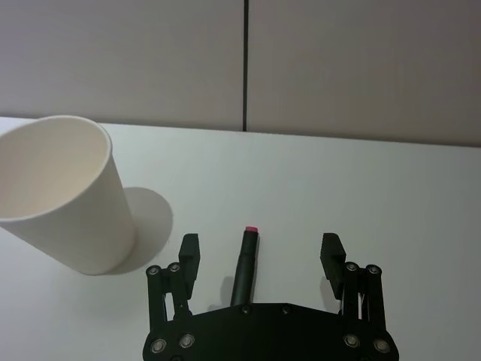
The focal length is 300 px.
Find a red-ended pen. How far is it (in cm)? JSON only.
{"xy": [245, 263], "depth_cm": 24.4}
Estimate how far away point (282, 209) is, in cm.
29.5
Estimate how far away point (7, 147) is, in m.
0.195
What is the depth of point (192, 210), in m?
0.294
